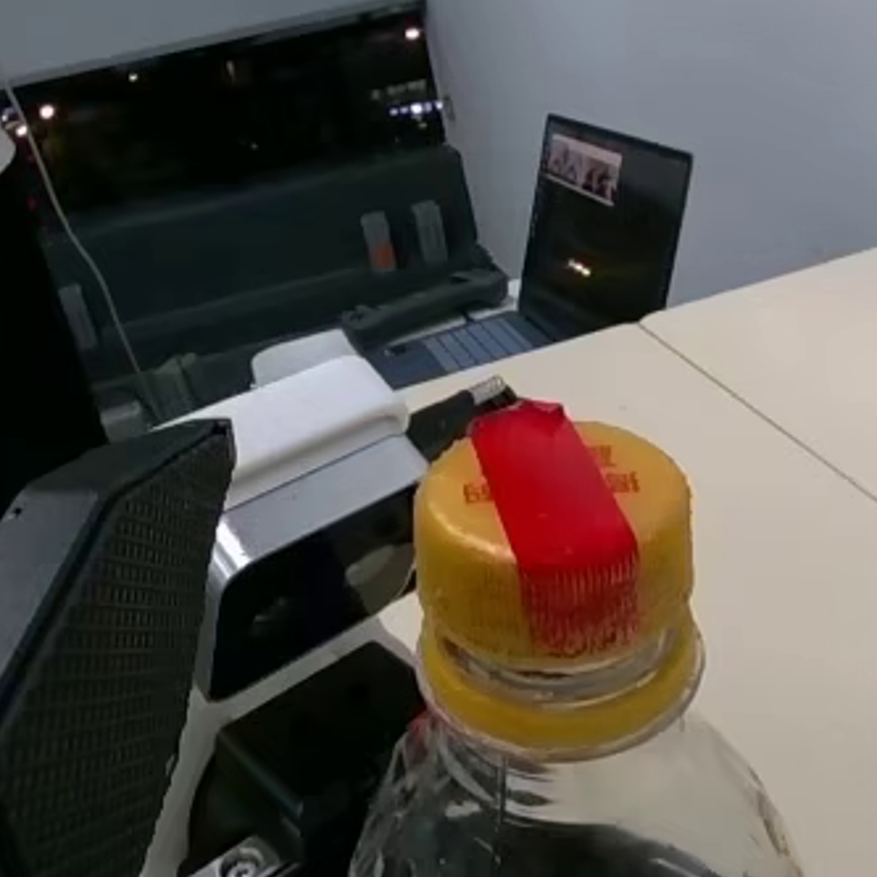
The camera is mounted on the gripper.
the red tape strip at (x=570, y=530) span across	1 centimeter
